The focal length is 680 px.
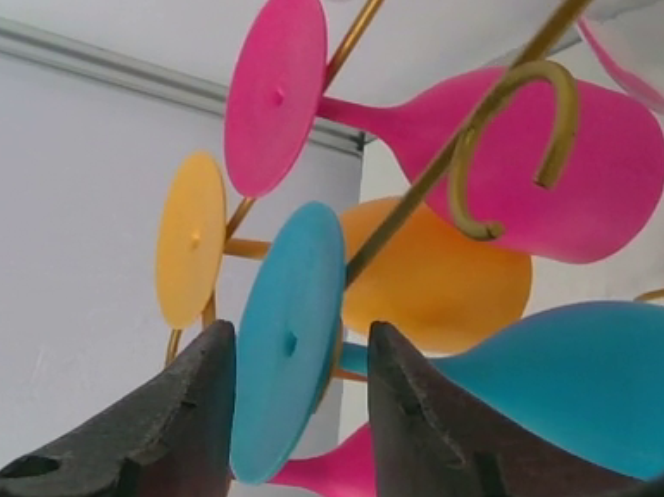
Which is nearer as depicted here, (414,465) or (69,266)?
(414,465)

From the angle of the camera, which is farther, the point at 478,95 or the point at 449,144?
the point at 478,95

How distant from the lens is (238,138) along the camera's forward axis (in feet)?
0.836

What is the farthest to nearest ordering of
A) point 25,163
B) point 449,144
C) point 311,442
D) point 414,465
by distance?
point 311,442 > point 25,163 > point 449,144 > point 414,465

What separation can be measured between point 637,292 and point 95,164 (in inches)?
21.63

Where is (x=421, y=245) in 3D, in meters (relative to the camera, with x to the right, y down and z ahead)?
(0.041, -0.001, 0.313)

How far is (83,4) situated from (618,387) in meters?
0.614

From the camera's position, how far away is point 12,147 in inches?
27.09

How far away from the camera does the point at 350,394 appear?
76.7 cm

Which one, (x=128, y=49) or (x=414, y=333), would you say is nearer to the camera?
(x=414, y=333)

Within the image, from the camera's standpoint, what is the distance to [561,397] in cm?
18.6

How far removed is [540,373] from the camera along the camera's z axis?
0.191 m

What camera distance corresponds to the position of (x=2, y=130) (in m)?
0.685

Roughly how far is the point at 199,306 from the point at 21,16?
0.545 m

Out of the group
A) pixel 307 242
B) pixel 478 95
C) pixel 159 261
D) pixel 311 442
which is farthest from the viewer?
pixel 311 442

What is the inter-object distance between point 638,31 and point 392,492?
0.222 metres

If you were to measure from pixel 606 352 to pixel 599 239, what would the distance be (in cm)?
10.7

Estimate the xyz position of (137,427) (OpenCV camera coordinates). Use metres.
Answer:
(-0.025, 0.023, 0.086)

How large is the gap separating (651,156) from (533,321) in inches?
4.64

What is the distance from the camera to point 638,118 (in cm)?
28.7

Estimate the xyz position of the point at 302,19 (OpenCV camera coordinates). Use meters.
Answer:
(-0.010, -0.076, 0.223)

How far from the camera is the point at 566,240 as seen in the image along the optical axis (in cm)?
28.6

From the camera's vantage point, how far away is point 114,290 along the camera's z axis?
724 mm
